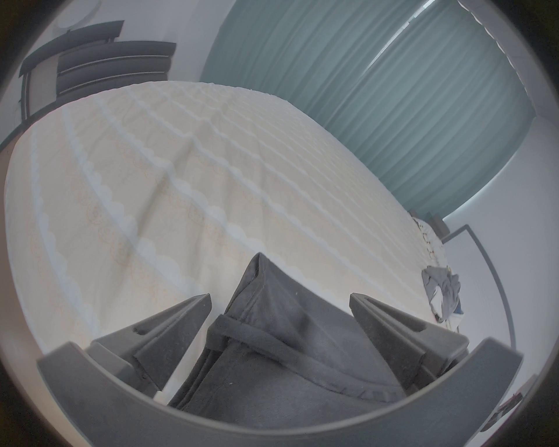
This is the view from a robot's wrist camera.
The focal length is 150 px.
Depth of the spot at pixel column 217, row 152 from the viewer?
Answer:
22.0 centimetres
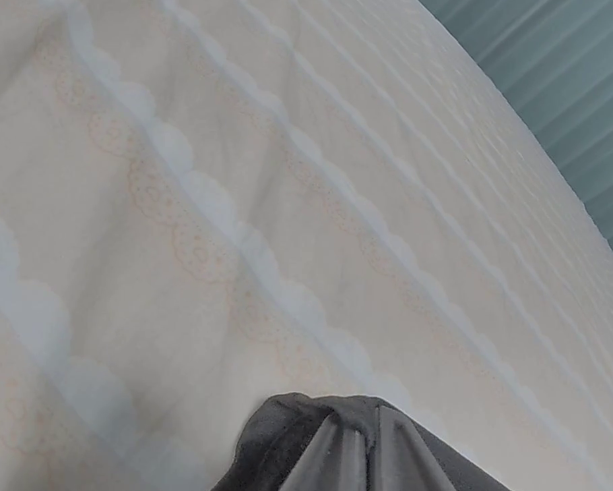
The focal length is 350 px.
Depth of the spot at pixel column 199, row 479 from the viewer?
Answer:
9.2 centimetres
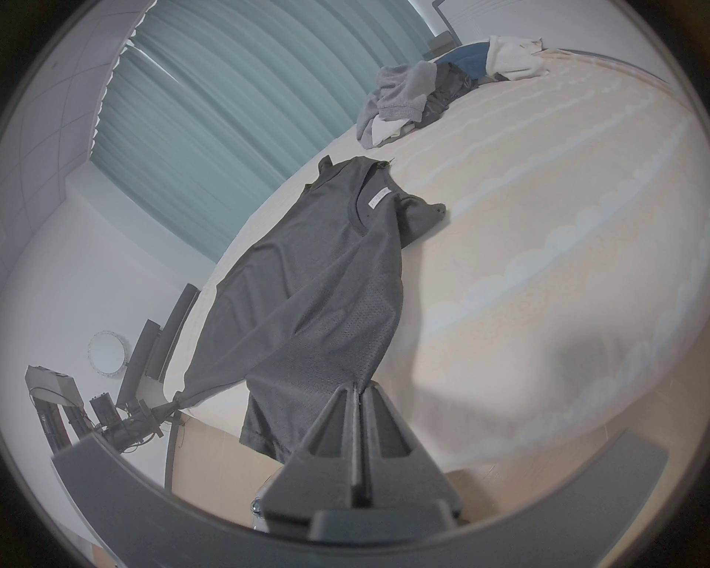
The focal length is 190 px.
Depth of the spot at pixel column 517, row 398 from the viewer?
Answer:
6.0 centimetres
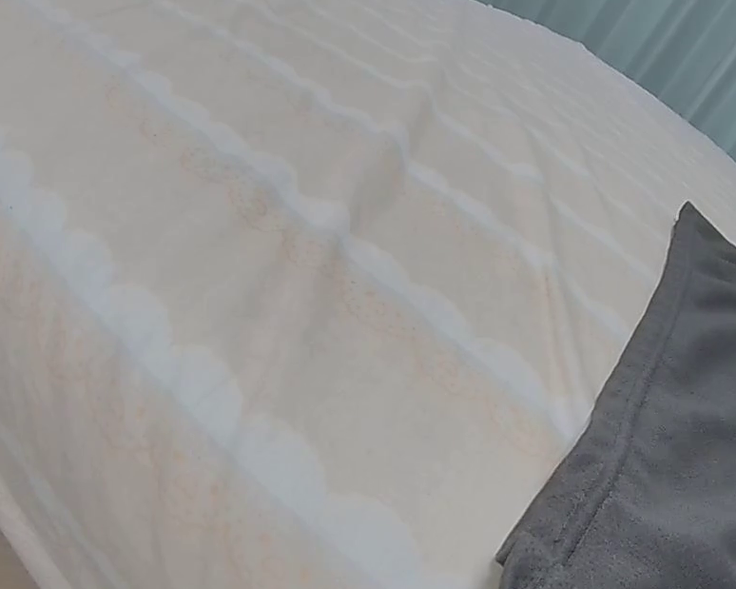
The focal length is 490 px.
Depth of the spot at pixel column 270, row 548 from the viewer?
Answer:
10.1 centimetres
